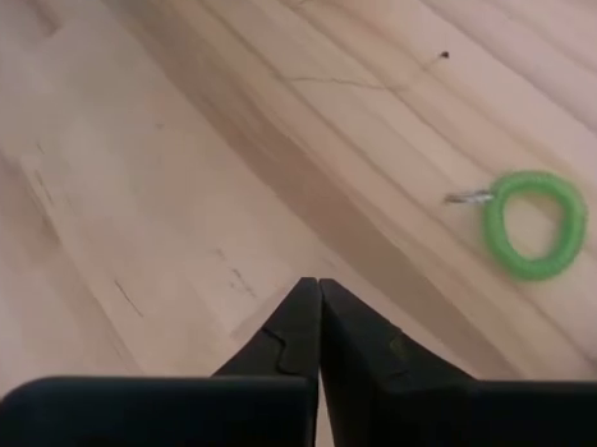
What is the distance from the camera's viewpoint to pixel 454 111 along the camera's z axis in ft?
0.748

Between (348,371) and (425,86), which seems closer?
(348,371)

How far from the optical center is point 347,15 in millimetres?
254

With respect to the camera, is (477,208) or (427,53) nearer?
(477,208)

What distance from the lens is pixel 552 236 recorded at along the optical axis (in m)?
0.201

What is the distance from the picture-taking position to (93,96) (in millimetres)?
261

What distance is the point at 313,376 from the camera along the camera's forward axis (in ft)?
0.199

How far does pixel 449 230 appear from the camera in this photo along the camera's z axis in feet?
0.688

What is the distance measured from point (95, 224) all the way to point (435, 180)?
0.625ft

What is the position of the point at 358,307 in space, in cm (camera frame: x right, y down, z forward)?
(1.2, 1.7, 8.6)

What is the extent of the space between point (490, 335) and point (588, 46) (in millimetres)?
168

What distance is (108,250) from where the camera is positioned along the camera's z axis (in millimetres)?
229

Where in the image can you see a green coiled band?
(534,224)

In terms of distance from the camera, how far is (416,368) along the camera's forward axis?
0.062 m

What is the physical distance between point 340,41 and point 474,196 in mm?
121

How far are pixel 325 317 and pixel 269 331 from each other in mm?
16

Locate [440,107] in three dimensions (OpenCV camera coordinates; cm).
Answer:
(7.8, -6.3, 23.0)

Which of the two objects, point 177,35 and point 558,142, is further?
point 177,35
